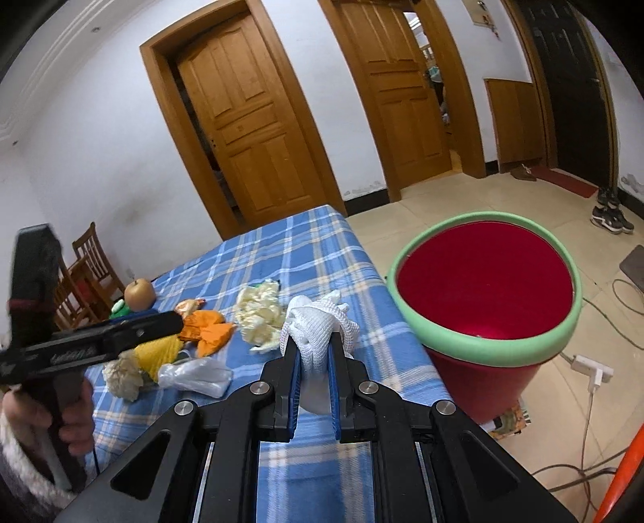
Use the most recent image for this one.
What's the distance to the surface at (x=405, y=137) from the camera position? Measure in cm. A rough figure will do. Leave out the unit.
178
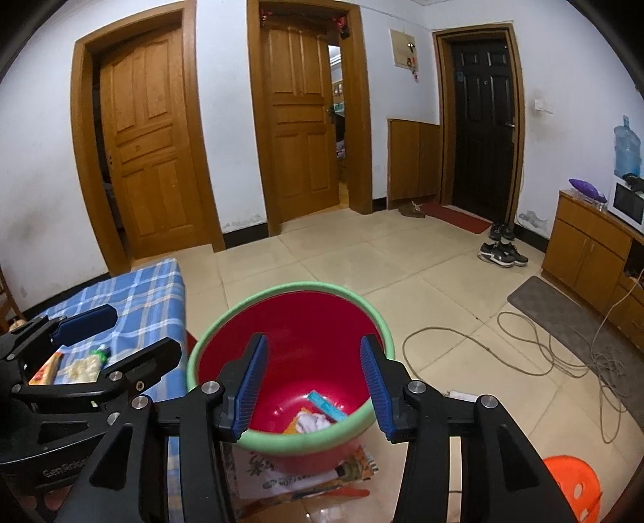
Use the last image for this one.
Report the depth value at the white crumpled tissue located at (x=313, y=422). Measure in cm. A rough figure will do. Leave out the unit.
35
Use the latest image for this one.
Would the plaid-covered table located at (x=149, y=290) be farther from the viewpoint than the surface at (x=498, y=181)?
No.
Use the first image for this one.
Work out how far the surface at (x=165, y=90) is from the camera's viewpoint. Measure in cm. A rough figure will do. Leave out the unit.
117
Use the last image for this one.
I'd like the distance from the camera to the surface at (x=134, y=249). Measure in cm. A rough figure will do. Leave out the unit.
174
